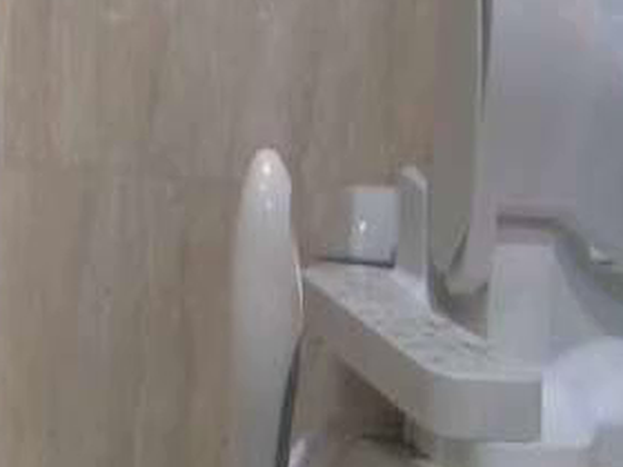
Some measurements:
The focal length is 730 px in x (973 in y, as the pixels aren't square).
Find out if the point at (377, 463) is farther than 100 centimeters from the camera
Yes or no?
No.
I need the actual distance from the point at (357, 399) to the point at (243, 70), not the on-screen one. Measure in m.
0.379
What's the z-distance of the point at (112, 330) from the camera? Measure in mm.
823
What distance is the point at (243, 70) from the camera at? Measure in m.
0.890
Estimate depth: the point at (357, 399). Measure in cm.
64.2
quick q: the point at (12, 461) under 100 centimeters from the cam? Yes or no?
Yes.
